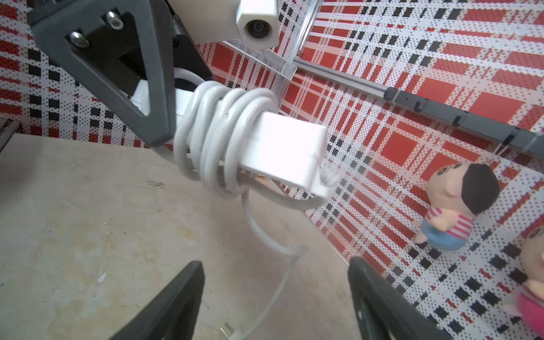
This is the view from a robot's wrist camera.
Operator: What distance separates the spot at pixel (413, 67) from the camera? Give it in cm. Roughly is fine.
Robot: 52
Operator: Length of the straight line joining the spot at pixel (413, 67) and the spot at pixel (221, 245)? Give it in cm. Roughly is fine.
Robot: 66
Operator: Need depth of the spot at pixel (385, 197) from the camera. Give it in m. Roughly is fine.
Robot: 0.57
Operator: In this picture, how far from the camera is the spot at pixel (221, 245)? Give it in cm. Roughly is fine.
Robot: 43
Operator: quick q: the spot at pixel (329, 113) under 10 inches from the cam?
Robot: No.
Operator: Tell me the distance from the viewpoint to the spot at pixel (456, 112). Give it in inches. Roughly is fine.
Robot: 17
